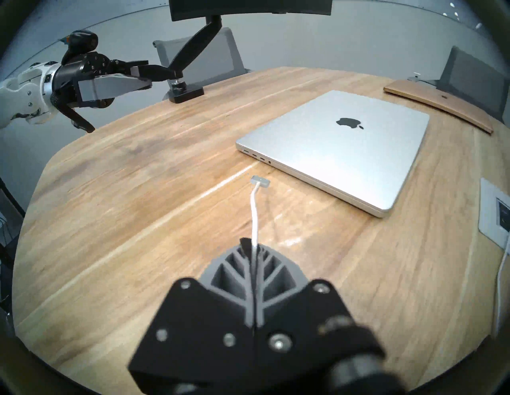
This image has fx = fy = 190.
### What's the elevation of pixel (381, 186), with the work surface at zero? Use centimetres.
1.6 centimeters.

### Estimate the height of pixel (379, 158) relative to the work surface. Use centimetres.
1.6 centimeters.

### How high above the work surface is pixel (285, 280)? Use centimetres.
6.6 centimeters.

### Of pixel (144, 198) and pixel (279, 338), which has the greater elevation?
Pixel (279, 338).

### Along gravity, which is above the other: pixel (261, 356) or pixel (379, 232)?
Pixel (261, 356).

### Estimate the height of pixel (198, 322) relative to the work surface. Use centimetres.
8.8 centimeters.

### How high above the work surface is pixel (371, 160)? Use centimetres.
1.6 centimeters.

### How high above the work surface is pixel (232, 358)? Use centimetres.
9.3 centimeters.

